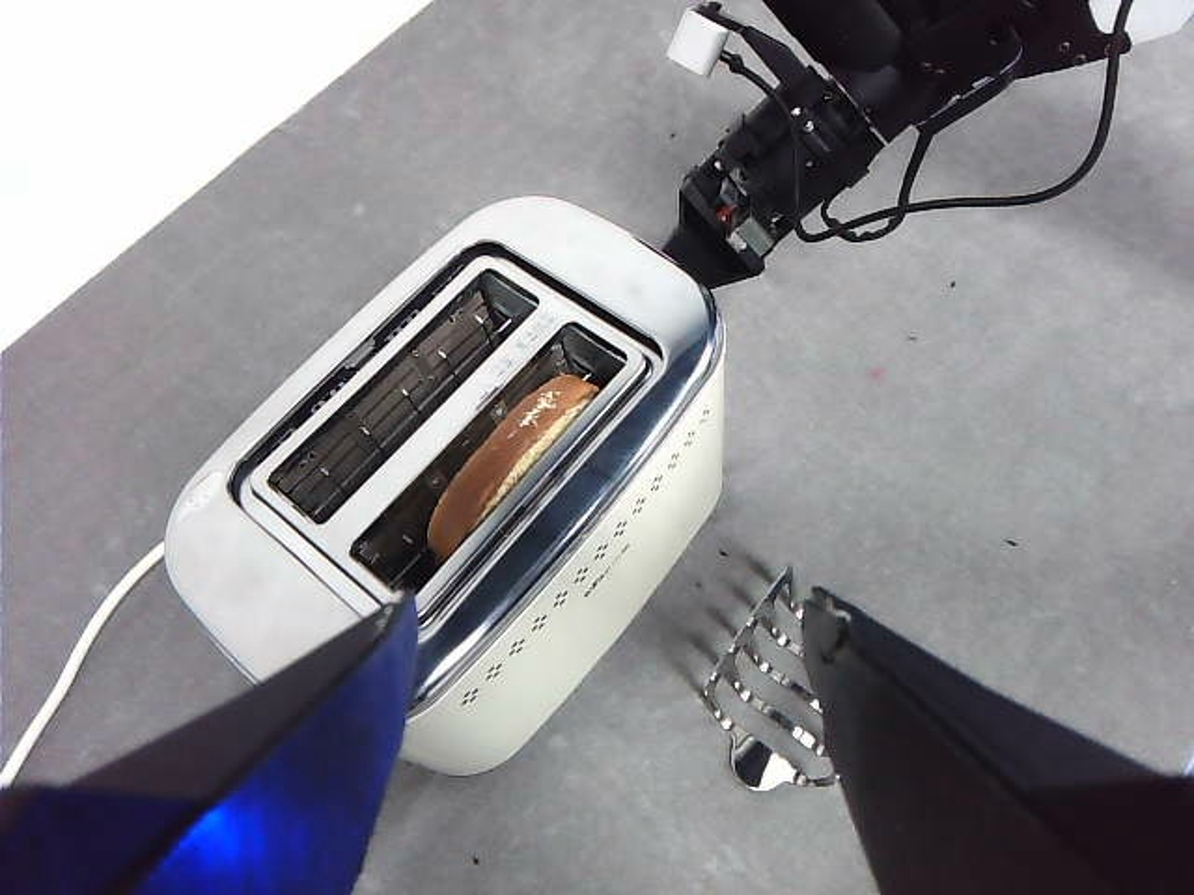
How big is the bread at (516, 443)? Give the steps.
Real span ≈ 9.8 cm
Edge pixels: (427, 541), (577, 378)
Apparent span = √((577 - 427)² + (541 - 378)²) = 222 px
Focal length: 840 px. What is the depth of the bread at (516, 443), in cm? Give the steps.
Depth = focal length · real span / apparent span = 840 · 9.8 / 222 = 37.1 cm
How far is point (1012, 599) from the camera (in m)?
0.477
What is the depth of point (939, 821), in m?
0.090
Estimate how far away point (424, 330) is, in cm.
39.7
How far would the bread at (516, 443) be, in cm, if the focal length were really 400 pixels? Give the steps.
Depth = focal length · real span / apparent span = 400 · 9.8 / 222 = 17.7 cm
